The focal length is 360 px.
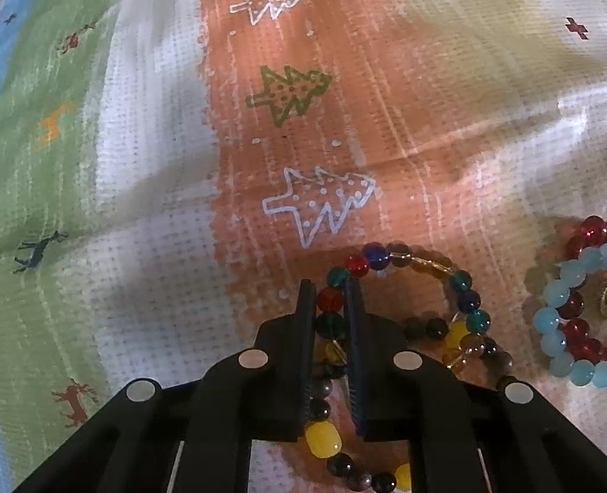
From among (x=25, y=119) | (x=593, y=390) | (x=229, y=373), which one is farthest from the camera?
(x=25, y=119)

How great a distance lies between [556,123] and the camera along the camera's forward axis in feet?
0.440

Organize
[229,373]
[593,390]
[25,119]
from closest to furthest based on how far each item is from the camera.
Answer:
[229,373] < [593,390] < [25,119]

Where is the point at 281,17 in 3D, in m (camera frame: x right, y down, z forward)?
(-0.014, -0.127, 0.172)

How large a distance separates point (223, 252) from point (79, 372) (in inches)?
3.72

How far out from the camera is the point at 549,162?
13.6 cm

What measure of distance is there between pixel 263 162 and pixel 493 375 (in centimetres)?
13.1

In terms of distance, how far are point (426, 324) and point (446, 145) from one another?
0.247 ft

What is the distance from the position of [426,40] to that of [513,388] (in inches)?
6.57

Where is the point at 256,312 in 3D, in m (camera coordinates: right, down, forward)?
(-0.018, 0.026, 0.139)

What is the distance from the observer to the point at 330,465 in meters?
0.118

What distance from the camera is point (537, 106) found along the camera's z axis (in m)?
0.136

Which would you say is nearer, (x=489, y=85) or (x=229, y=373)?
(x=229, y=373)

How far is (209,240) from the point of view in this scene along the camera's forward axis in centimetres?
13.7

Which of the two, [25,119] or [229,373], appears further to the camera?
[25,119]

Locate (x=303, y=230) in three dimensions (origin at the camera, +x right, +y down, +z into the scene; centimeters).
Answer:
(0.0, -0.6, 13.8)

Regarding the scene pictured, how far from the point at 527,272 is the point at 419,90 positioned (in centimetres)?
9.7

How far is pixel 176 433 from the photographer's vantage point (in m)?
0.065

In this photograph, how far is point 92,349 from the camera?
13.7cm

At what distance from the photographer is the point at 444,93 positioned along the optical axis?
147 mm

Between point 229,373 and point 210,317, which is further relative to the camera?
point 210,317

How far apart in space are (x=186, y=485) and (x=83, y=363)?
12.6cm

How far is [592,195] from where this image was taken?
0.434 feet
